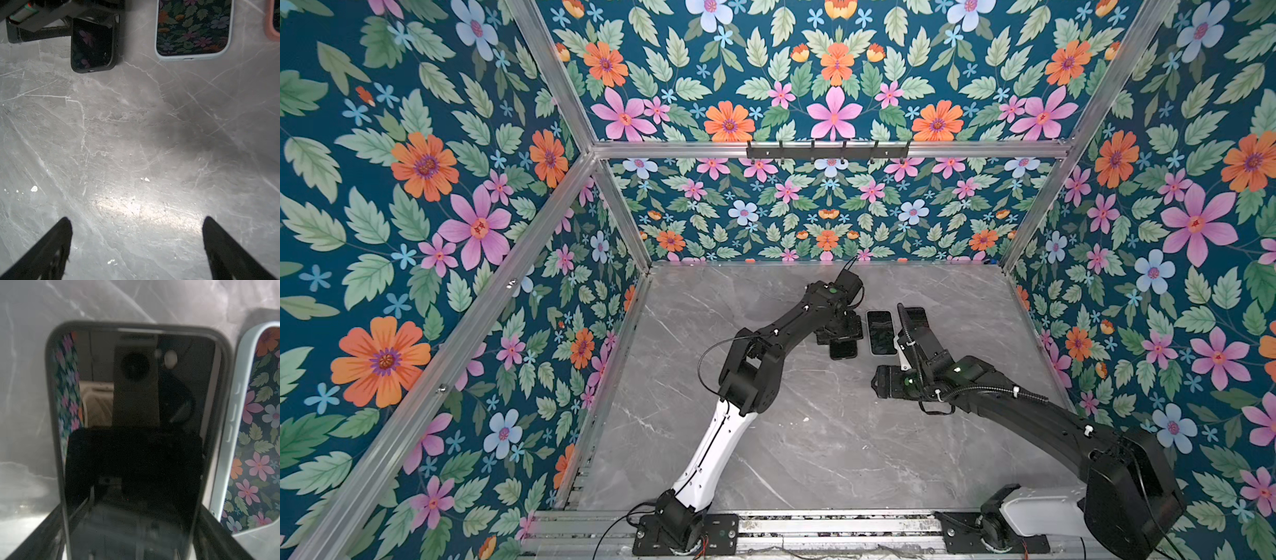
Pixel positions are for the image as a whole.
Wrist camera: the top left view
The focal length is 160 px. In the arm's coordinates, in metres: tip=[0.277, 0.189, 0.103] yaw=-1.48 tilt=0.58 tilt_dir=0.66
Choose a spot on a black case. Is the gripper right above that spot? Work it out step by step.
Black case: at (116, 41)
Spot straight below the gripper: (159, 183)
Gap right in the image ≈ -0.045 m
Gap up in the image ≈ 0.153 m
Image right, in the arm's axes = (cos(yaw), sin(yaw)) = (cos(-1.48), sin(-1.48)) = (0.091, -0.996)
Image up, in the arm's axes = (-sin(yaw), cos(yaw)) = (0.996, 0.091)
Move = gap right × image right + gap up × image up = -0.045 × (0.091, -0.996) + 0.153 × (0.996, 0.091) = (0.148, 0.059) m
Target = tip + move = (0.277, 0.189) + (0.148, 0.059) = (0.425, 0.248) m
Length of the move = √(0.148² + 0.059²) = 0.159 m
Lined up (within 0.02 m)? 0.159 ≥ 0.02, so no
